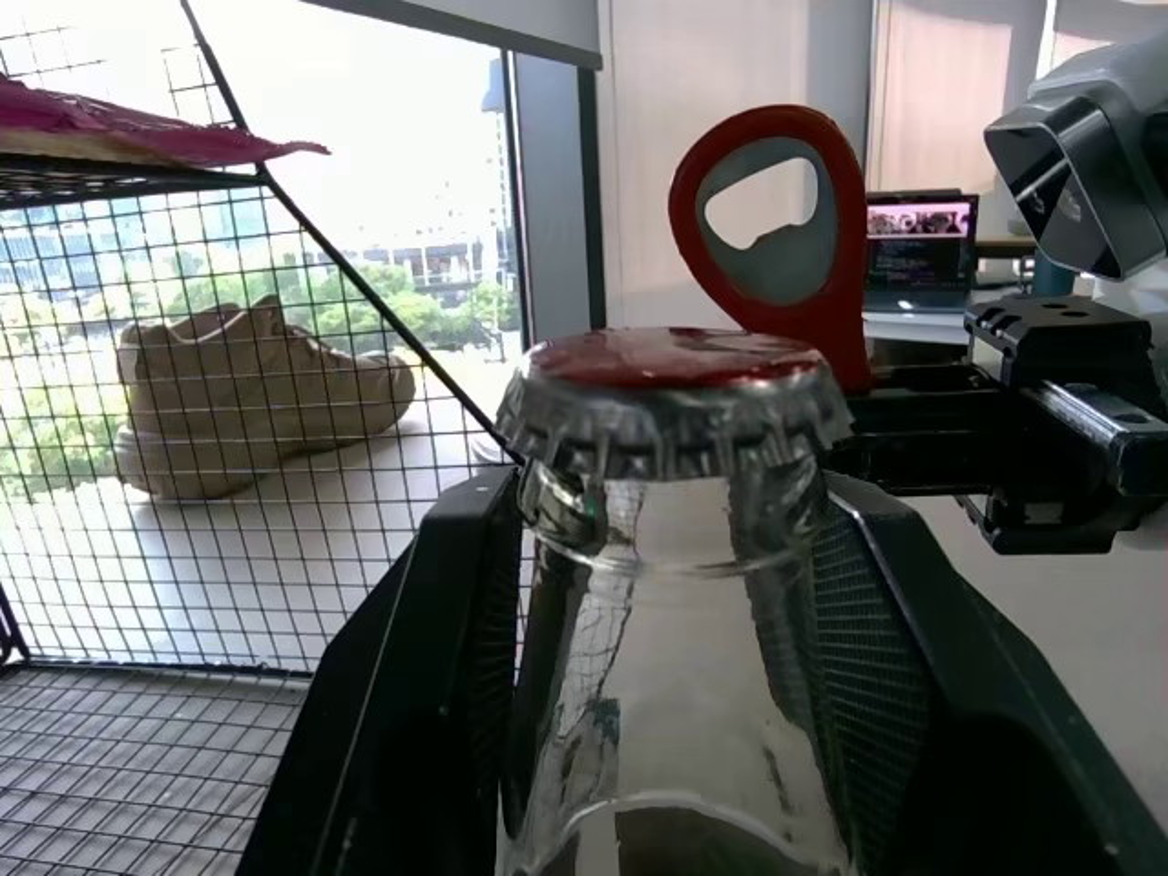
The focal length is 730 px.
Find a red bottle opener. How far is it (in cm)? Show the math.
Position in the image: (792, 283)
Edge pixels: (680, 251), (865, 248)
Size in the image = sqrt((865 - 680)**2 + (251 - 248)**2) = 185 px
Actual size ~ 3.7 cm
Distance = focal length * actual size / size in the image = 730 * 3.7 / 185 = 14.6 cm
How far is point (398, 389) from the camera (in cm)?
64.0
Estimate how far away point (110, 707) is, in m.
0.290
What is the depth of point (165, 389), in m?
0.461
